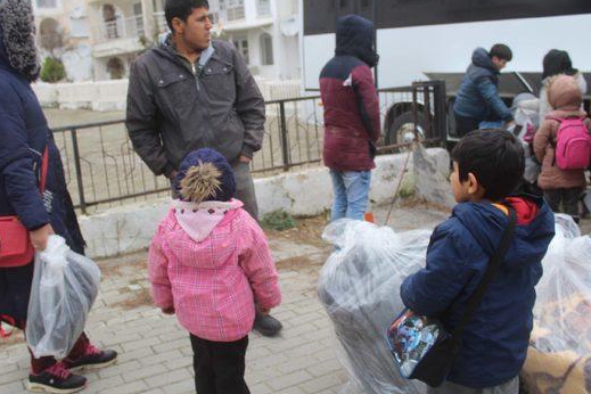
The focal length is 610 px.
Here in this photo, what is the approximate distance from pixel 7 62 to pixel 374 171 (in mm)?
4336

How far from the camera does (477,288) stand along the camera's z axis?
1.97 meters

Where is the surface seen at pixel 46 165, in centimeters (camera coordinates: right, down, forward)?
(-120, -15, 293)

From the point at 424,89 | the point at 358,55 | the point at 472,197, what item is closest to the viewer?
the point at 472,197

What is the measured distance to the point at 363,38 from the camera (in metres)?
4.22

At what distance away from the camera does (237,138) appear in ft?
11.7

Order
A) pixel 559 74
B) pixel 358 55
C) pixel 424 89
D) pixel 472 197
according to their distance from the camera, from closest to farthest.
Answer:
pixel 472 197, pixel 358 55, pixel 559 74, pixel 424 89

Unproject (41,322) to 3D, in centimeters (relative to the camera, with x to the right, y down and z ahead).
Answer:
(-121, 60, 292)

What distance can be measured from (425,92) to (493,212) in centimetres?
501

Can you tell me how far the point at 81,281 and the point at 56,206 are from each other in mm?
394

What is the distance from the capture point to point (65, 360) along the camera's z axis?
131 inches

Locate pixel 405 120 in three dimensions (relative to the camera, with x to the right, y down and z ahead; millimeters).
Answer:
(1383, -964, 7704)

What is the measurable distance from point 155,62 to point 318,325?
6.07 feet

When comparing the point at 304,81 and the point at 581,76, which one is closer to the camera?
the point at 581,76

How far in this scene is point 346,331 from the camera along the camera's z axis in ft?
9.05

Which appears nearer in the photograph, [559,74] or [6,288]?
[6,288]

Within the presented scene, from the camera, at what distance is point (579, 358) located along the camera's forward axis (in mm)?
2581

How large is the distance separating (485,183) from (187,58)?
78.1 inches

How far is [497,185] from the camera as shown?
2014mm

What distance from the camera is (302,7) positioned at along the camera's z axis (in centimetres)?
1155

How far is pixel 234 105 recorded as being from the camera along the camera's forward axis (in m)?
3.62

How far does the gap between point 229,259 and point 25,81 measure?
1.42 metres

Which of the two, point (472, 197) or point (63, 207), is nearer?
point (472, 197)
